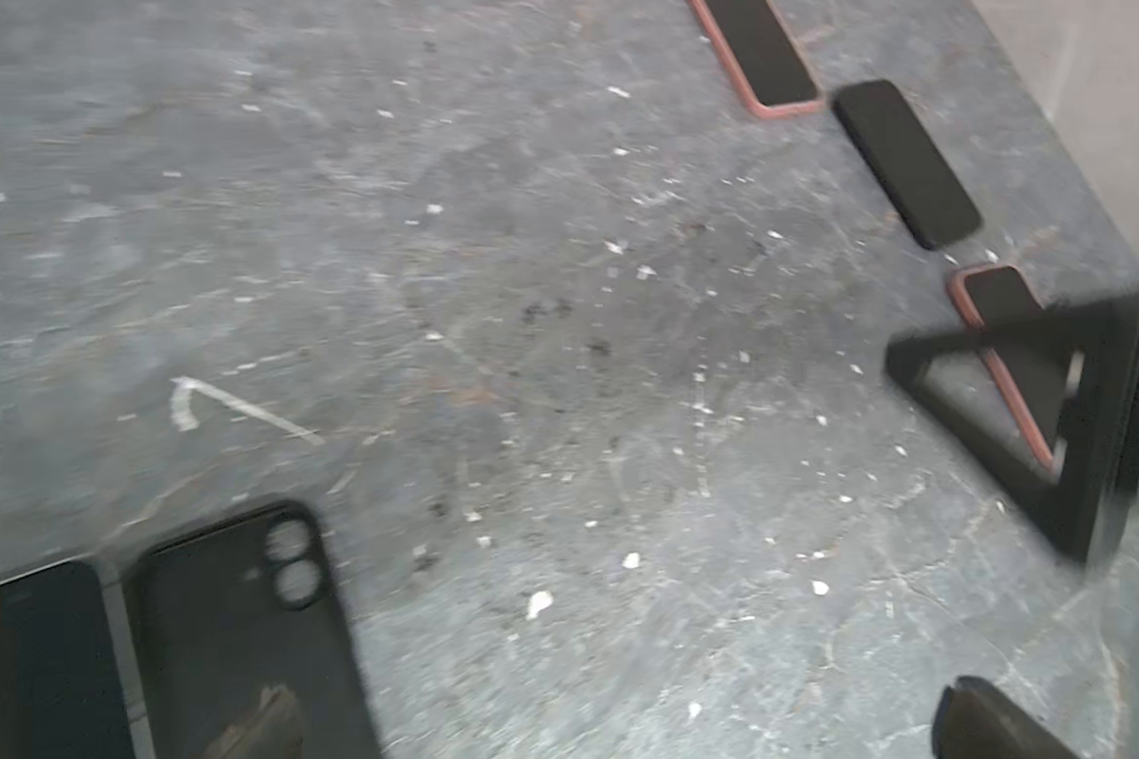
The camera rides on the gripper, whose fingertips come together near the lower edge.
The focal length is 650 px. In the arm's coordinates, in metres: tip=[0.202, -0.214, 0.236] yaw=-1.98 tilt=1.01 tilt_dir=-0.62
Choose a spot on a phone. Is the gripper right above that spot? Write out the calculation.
Phone: at (4, 714)
Spot straight below the gripper: (455, 742)
Error right in the picture ~ -0.163 m
Error up in the picture ~ 0.008 m
Picture right, in the arm's axes = (cos(yaw), sin(yaw)) = (cos(-1.98), sin(-1.98)) = (-0.398, -0.917)
Picture up, in the arm's axes = (-sin(yaw), cos(yaw)) = (0.917, -0.398)
Move = error right * picture right + error up * picture up = -0.163 * (-0.398, -0.917) + 0.008 * (0.917, -0.398) = (0.072, 0.146) m
Goal = tip + move = (0.202, -0.214) + (0.072, 0.146) = (0.274, -0.068) m
Length of the move = sqrt(0.072**2 + 0.146**2) = 0.163 m
Lined up (within 0.02 m)? 0.163 >= 0.02, so no
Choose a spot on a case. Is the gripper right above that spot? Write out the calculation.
Case: at (266, 661)
Spot straight below the gripper: (455, 742)
Error right in the picture ~ -0.080 m
Error up in the picture ~ 0.027 m
Picture right, in the arm's axes = (cos(yaw), sin(yaw)) = (cos(-1.98), sin(-1.98)) = (-0.398, -0.917)
Picture up, in the arm's axes = (-sin(yaw), cos(yaw)) = (0.917, -0.398)
Move = error right * picture right + error up * picture up = -0.080 * (-0.398, -0.917) + 0.027 * (0.917, -0.398) = (0.057, 0.063) m
Goal = tip + move = (0.202, -0.214) + (0.057, 0.063) = (0.259, -0.151) m
Length of the move = sqrt(0.057**2 + 0.063**2) = 0.085 m
Lined up (within 0.02 m)? 0.085 >= 0.02, so no
